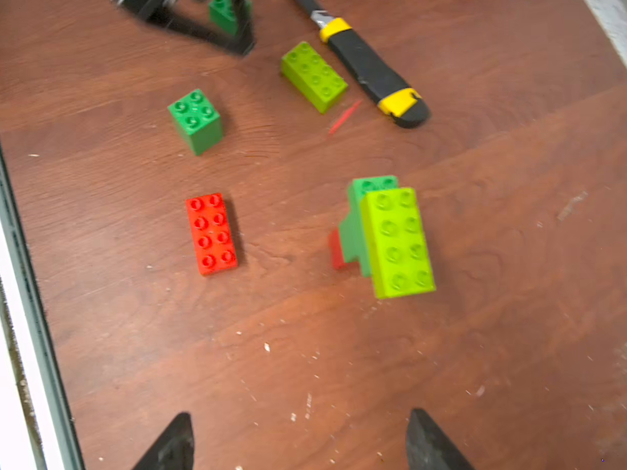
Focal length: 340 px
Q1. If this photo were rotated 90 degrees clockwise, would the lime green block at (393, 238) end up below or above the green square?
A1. below

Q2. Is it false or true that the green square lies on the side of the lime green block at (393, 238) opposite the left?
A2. false

